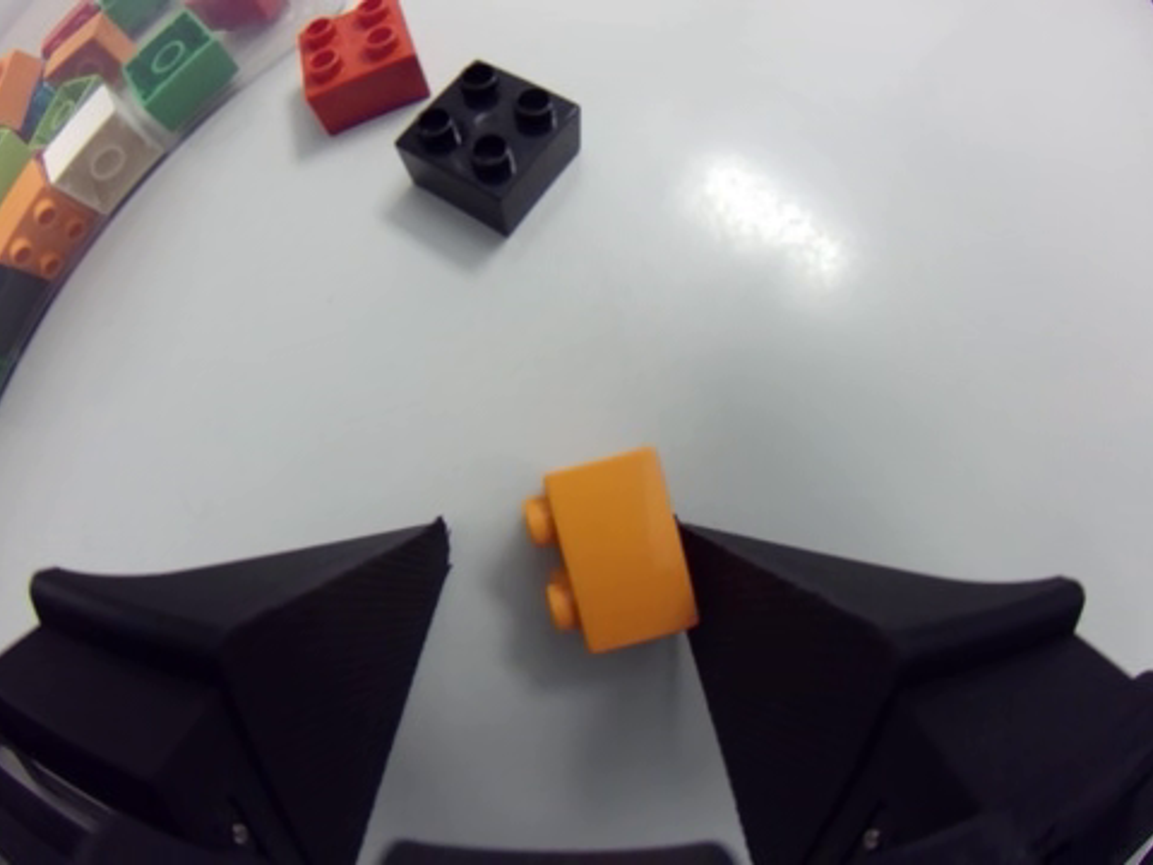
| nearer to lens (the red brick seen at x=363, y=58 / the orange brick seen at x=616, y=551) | orange brick |
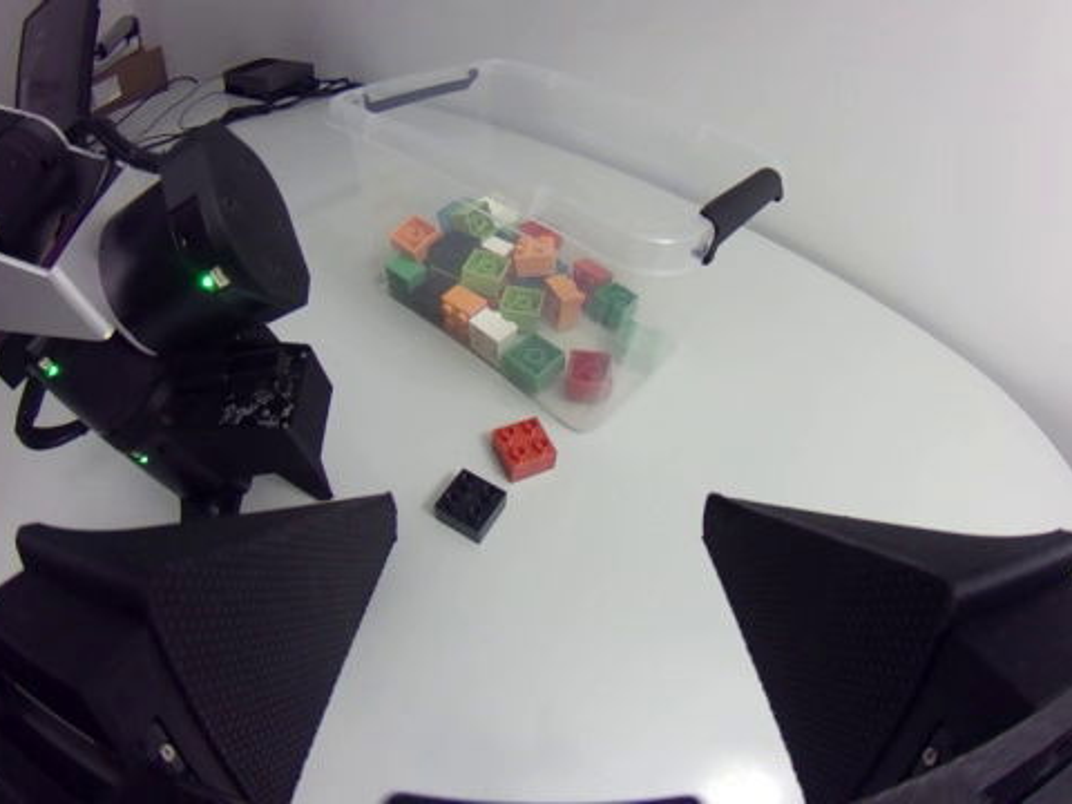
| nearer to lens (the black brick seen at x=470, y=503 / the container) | black brick |
